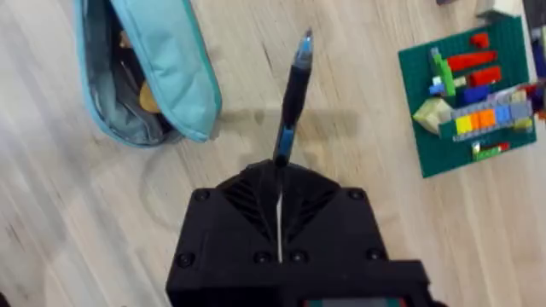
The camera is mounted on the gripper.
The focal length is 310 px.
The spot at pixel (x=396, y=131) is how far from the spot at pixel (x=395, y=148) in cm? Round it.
2cm
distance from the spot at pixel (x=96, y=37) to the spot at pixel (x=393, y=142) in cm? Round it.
33cm
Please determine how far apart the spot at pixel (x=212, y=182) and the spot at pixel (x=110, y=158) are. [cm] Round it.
12cm
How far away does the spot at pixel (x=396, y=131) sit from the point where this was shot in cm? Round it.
38cm
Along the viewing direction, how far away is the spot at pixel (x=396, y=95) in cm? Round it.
38cm
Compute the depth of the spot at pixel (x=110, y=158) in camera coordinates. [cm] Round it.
35cm
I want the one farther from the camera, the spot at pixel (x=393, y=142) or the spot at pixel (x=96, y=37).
the spot at pixel (x=393, y=142)
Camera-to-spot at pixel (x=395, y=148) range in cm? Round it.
39cm
